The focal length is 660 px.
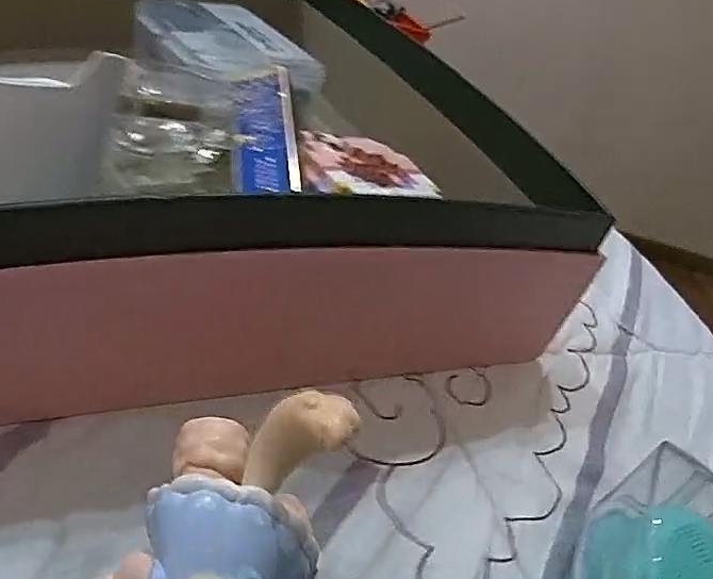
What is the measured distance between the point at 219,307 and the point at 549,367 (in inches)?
5.09

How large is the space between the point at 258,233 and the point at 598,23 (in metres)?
1.733

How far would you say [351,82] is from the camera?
30.1 centimetres

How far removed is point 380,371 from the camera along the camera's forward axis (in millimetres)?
181

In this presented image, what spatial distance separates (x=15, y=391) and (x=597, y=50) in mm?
1801

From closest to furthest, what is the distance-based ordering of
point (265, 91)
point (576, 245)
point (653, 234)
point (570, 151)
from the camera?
point (576, 245)
point (265, 91)
point (570, 151)
point (653, 234)

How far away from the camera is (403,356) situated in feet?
0.595

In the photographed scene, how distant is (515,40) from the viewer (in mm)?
1530

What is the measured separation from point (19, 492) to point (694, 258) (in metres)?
2.654

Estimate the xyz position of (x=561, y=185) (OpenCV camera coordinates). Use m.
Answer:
(0.068, -0.036, 0.206)

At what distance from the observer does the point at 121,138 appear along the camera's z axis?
0.685 ft

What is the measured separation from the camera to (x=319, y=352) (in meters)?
0.164

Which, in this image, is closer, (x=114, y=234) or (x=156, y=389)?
(x=114, y=234)

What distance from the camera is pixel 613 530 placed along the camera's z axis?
14.2cm

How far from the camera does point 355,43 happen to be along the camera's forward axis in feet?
0.971

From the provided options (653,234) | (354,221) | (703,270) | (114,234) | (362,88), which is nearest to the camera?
(114,234)

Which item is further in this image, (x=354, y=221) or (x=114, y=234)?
(x=354, y=221)

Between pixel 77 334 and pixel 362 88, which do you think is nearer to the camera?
pixel 77 334

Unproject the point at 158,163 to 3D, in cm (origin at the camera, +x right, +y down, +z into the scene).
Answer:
(-6.5, -4.4, 21.4)

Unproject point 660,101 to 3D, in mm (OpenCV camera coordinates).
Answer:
(943, -599, 1794)

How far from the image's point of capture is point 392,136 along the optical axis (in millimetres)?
278

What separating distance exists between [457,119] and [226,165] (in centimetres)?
8.9

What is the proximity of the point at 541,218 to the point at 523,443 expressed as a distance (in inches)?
2.54
